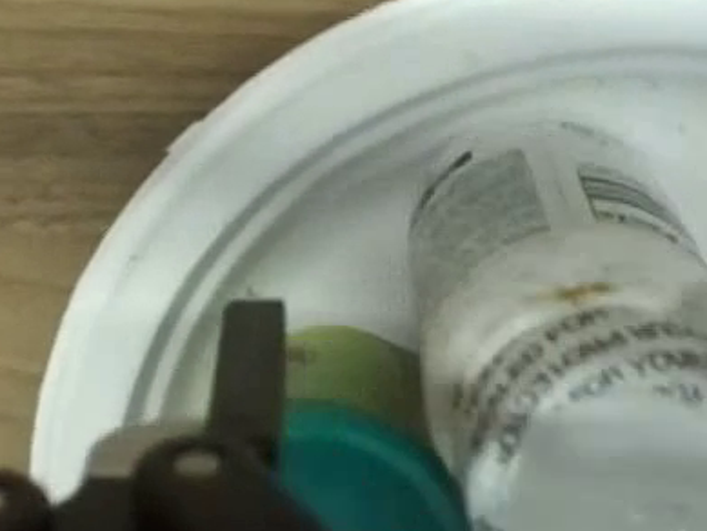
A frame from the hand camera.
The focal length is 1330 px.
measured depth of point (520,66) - 0.217 metres
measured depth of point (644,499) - 0.171 metres
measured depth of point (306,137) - 0.220 metres
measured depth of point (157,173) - 0.222 metres
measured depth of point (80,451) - 0.244 metres
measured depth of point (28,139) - 0.240 metres
